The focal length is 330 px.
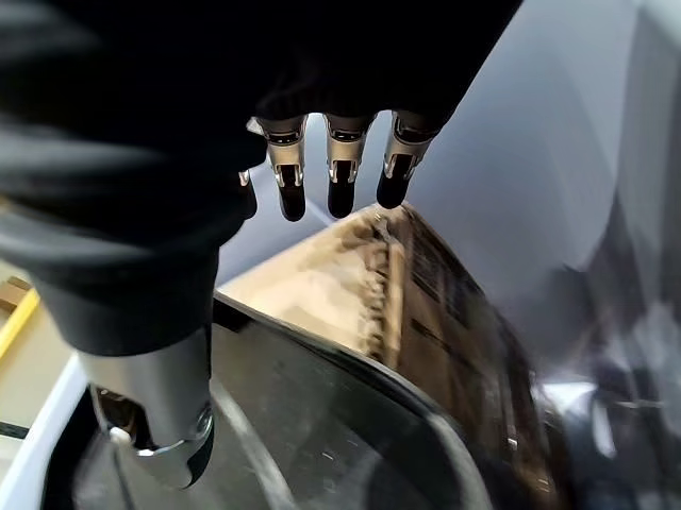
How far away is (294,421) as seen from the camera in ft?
0.52

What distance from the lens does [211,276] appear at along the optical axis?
0.07 m

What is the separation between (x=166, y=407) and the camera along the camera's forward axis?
79 mm

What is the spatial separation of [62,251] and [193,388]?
0.04 m

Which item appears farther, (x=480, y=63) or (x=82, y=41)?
(x=480, y=63)

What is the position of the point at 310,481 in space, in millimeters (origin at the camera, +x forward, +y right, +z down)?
(148, -6, 93)

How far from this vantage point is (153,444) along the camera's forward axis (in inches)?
3.35

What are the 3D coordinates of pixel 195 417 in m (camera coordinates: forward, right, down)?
(0.087, -0.033, 0.038)

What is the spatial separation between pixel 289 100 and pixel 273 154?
7.0 cm

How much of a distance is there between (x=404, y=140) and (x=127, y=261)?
111 mm

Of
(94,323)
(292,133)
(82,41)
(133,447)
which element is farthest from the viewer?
(292,133)

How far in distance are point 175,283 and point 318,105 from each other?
50 millimetres

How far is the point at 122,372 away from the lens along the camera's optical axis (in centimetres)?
7.0

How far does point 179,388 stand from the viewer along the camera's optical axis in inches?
3.06

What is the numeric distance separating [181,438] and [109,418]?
0.060 ft

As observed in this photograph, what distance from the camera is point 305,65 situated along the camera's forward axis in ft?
0.20

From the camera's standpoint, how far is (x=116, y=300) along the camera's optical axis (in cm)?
5.9

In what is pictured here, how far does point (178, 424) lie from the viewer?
84mm

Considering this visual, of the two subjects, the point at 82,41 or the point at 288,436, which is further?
the point at 288,436

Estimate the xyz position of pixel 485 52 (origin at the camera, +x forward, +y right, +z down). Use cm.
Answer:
(7.1, 3.4, -4.7)

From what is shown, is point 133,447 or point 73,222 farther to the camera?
point 133,447

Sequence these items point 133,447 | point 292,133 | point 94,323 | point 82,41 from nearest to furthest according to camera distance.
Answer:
point 82,41 < point 94,323 < point 133,447 < point 292,133
